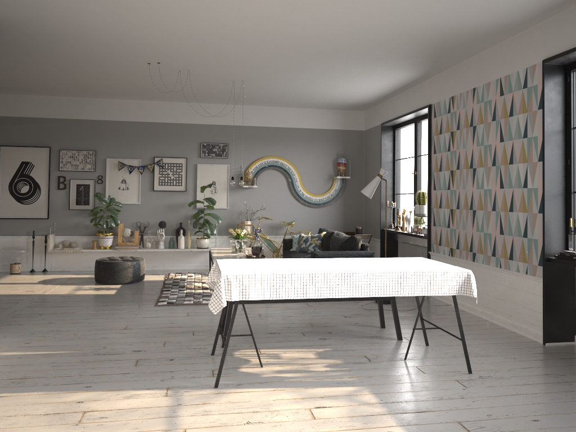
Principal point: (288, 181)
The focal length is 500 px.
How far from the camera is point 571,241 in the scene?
4415 millimetres

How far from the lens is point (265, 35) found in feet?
17.1

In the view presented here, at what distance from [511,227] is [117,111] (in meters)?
6.68

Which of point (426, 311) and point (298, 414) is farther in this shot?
point (426, 311)

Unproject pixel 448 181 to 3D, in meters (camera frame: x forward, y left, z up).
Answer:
(6.40, -2.06, 0.01)

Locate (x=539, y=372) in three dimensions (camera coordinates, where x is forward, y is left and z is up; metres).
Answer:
(3.81, -1.92, -1.46)

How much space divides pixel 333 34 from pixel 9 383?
4130 millimetres

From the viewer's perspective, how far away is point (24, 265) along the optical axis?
843 cm

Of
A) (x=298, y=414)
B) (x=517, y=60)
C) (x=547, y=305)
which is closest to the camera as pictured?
(x=298, y=414)

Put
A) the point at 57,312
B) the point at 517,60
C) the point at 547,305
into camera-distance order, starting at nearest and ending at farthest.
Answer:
the point at 547,305 < the point at 517,60 < the point at 57,312

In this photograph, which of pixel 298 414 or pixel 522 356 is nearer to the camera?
pixel 298 414

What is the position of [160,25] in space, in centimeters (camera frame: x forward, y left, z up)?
(492, 126, 155)

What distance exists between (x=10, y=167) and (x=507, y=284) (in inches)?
307

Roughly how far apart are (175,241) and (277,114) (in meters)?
2.97

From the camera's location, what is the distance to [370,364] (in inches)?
155

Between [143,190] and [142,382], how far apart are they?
5.70 m

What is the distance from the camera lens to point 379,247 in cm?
871

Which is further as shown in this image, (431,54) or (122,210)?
(122,210)

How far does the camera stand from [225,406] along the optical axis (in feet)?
10.2

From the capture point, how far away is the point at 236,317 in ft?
17.7

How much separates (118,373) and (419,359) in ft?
7.75

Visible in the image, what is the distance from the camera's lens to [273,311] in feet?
18.7

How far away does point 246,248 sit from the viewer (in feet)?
25.2
